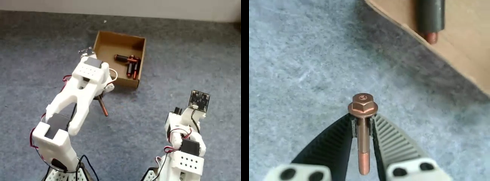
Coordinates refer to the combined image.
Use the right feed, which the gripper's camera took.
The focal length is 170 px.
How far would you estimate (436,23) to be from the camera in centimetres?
11.6

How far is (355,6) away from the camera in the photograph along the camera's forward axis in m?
0.128

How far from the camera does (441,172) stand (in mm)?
73

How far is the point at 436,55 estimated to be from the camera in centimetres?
14.2

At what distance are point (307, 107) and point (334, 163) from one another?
0.091 meters

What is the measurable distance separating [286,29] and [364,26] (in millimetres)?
61

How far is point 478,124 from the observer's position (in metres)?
0.168

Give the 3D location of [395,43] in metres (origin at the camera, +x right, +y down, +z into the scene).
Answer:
(0.021, -0.038, 0.139)

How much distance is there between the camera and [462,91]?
0.508ft

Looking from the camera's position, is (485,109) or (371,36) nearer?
(371,36)

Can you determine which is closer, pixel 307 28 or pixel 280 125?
pixel 307 28

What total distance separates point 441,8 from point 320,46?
0.094m

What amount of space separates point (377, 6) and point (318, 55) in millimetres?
61

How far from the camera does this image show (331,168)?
80 millimetres

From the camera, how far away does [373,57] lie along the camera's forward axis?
143 millimetres

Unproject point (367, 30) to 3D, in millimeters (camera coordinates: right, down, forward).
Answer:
(-1, -48, 135)

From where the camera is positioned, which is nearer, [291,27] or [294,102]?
[291,27]
